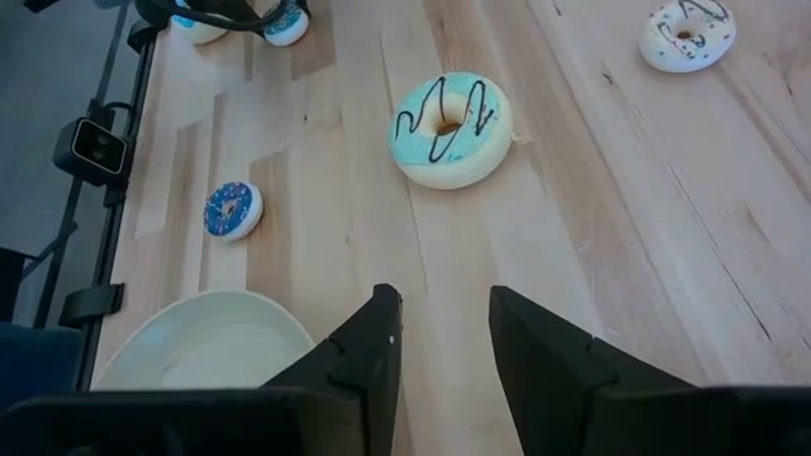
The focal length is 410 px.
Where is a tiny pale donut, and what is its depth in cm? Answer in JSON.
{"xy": [451, 120], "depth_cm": 27.4}
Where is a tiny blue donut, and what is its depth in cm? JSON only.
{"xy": [232, 214], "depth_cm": 30.7}
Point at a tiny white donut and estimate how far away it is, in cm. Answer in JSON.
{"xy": [688, 37], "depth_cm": 24.4}
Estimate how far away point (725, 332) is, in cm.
19.2
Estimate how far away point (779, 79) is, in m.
0.231
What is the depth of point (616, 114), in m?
0.255
